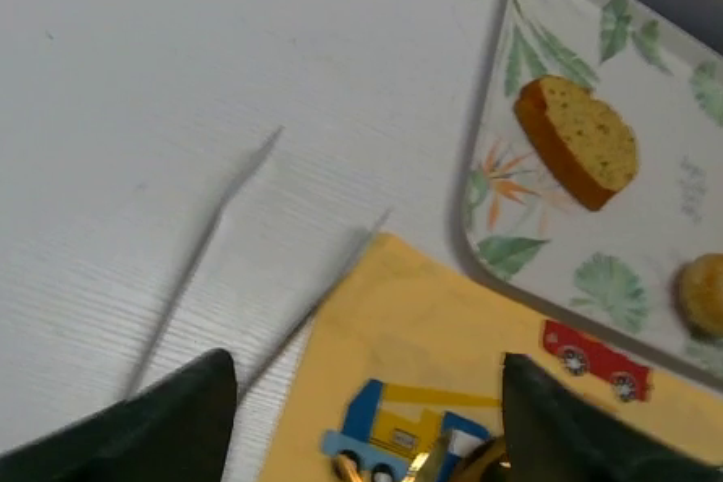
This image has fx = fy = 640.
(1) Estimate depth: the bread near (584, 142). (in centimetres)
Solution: 46.9 cm or so.
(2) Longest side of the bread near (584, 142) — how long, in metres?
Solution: Around 0.102 m, longest side.
